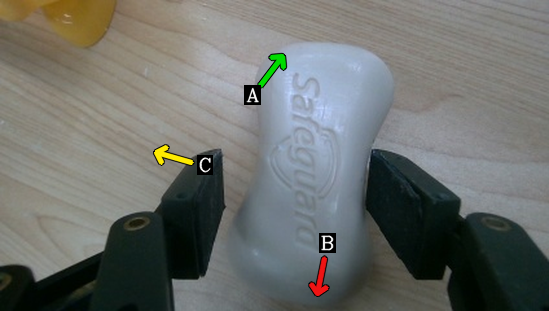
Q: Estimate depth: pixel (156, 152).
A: 132 millimeters
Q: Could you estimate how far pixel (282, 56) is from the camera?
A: 98 millimeters
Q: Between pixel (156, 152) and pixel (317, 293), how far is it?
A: 94 millimeters
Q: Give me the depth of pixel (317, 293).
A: 89 millimeters
